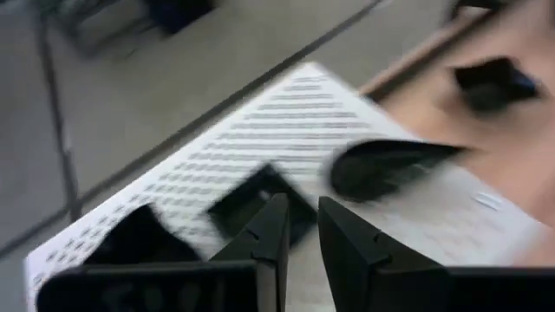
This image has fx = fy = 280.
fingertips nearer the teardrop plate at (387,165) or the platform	teardrop plate
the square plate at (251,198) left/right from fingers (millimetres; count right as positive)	-31
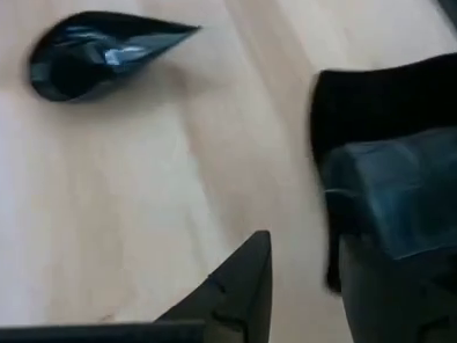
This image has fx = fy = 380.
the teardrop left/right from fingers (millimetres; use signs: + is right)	-94
